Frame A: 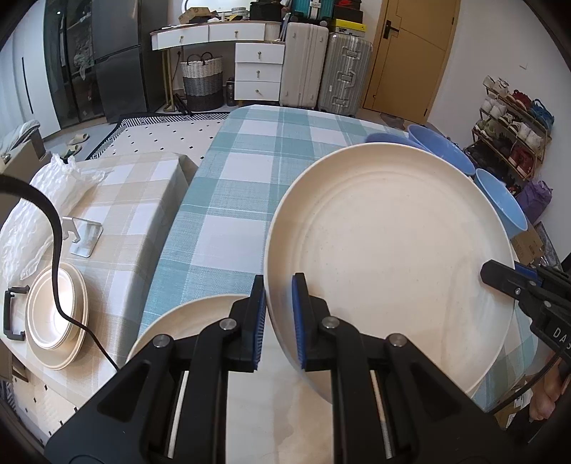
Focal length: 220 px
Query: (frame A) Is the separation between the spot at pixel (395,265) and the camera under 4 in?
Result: No
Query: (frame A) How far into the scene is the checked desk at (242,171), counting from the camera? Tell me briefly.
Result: Roughly 16 in.
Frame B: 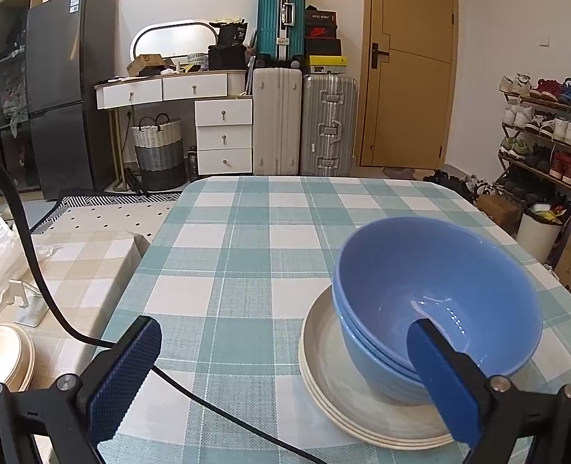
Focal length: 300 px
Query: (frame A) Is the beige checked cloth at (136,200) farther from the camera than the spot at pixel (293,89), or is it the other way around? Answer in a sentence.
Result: The spot at pixel (293,89) is more distant.
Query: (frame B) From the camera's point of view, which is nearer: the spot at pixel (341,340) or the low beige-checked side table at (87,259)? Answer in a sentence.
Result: The closer one is the spot at pixel (341,340).
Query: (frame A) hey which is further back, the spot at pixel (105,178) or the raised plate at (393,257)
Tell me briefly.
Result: the spot at pixel (105,178)
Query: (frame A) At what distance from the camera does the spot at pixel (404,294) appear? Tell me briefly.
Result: 5 in from the camera.
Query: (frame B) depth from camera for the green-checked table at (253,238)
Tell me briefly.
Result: 23 in from the camera.
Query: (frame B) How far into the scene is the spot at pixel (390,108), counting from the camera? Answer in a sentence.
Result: It's 115 in away.
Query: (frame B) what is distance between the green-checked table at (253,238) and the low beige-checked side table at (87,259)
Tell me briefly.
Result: Approximately 19 in.
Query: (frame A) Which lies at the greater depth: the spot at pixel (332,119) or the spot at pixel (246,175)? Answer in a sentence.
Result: The spot at pixel (332,119) lies farther out.
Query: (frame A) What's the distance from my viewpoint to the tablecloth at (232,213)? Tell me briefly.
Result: Maybe 13 in.
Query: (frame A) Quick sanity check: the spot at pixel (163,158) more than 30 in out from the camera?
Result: No
